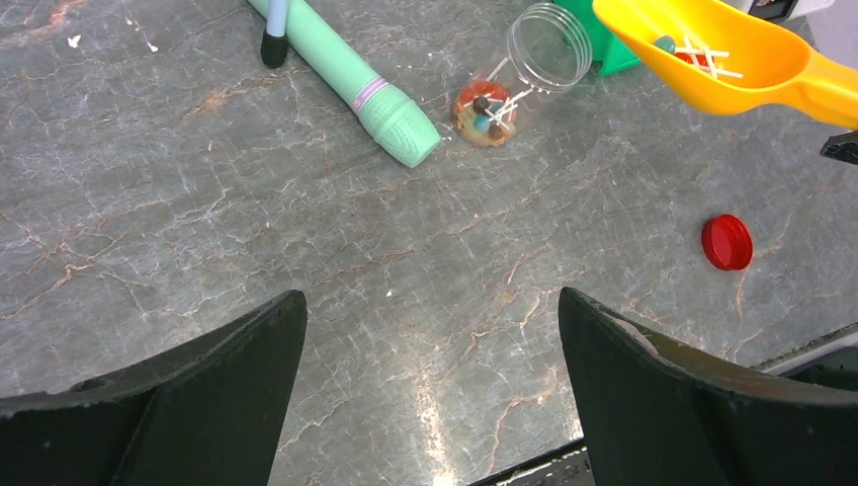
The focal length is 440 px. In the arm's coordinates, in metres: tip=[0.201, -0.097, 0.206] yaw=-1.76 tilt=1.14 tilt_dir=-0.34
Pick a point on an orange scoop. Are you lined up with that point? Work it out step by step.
Orange scoop: pixel (793, 78)
Spot straight below the gripper: (346, 327)
Offset right in the image ≈ 0.204 m
Offset up in the image ≈ 0.125 m
Image right, in the arm's axes = (cos(yaw), sin(yaw)) = (cos(-1.76), sin(-1.76)) = (-0.188, -0.982)
Image up, in the arm's axes = (-sin(yaw), cos(yaw)) = (0.982, -0.188)
Move = offset right · image right + offset up · image up = 0.204 · (-0.188, -0.982) + 0.125 · (0.982, -0.188) = (0.084, -0.224) m
Goal = tip + move = (0.201, -0.097) + (0.084, -0.224) = (0.285, -0.321) m
Length of the move = √(0.084² + (-0.224)²) = 0.239 m
Lined up (within 0.02 m)? 0.239 ≥ 0.02, so no
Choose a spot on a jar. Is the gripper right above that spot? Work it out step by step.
Jar: pixel (537, 65)
Spot straight below the gripper: (346, 327)
Offset right in the image ≈ 0.111 m
Offset up in the image ≈ 0.179 m
Image right, in the arm's axes = (cos(yaw), sin(yaw)) = (cos(-1.76), sin(-1.76)) = (-0.188, -0.982)
Image up, in the arm's axes = (-sin(yaw), cos(yaw)) = (0.982, -0.188)
Move = offset right · image right + offset up · image up = 0.111 · (-0.188, -0.982) + 0.179 · (0.982, -0.188) = (0.155, -0.143) m
Goal = tip + move = (0.201, -0.097) + (0.155, -0.143) = (0.356, -0.240) m
Length of the move = √(0.155² + (-0.143)²) = 0.211 m
Lined up (within 0.02 m)? 0.211 ≥ 0.02, so no
